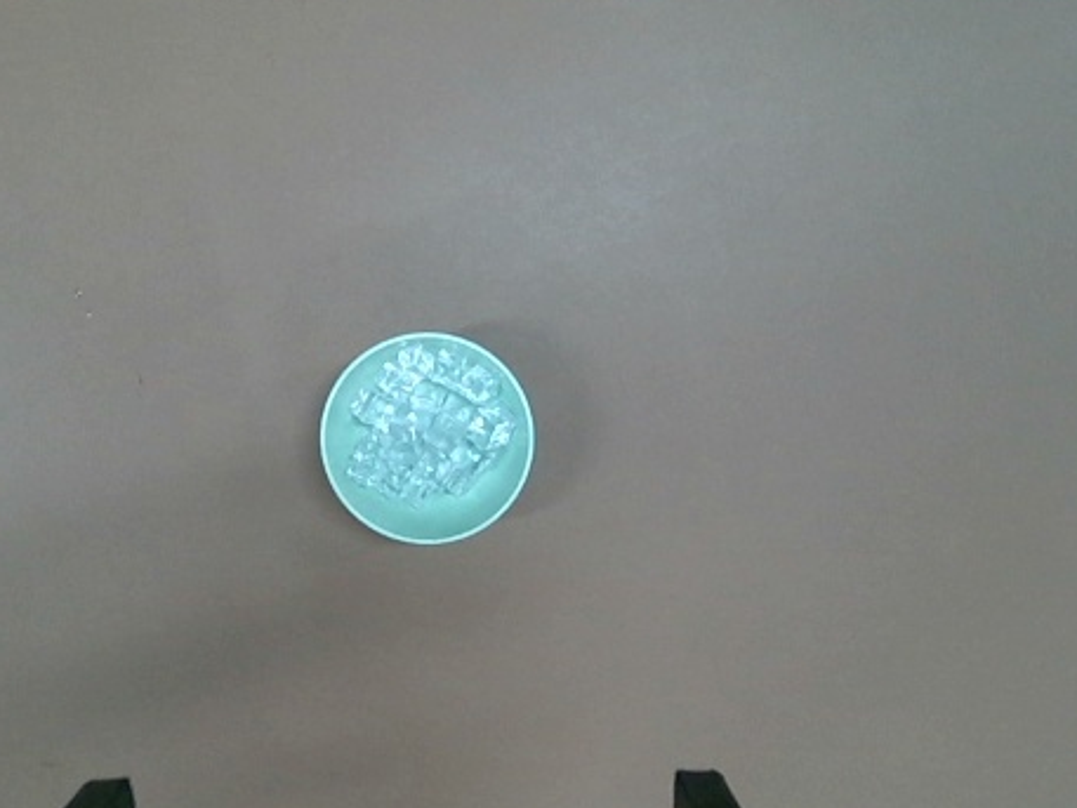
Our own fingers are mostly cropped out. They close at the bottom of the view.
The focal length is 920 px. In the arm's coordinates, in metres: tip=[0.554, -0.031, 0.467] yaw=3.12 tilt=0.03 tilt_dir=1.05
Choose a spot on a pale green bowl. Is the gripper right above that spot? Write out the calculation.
Pale green bowl: at (444, 519)
Where the gripper would land: (455, 451)
Offset right in the image ≈ -0.008 m
Offset up in the image ≈ -0.044 m
Image right, in the arm's axes = (cos(yaw), sin(yaw)) = (cos(3.12), sin(3.12)) = (-1.000, 0.022)
Image up, in the arm's axes = (-sin(yaw), cos(yaw)) = (-0.022, -1.000)
Move = offset right · image right + offset up · image up = -0.008 · (-1.000, 0.022) + (-0.044) · (-0.022, -1.000) = (0.009, 0.044) m
Goal = tip + move = (0.554, -0.031) + (0.009, 0.044) = (0.563, 0.013) m
Distance to move = √(0.009² + 0.044²) = 0.045 m
Lined up (within 0.02 m)? 0.045 ≥ 0.02, so no
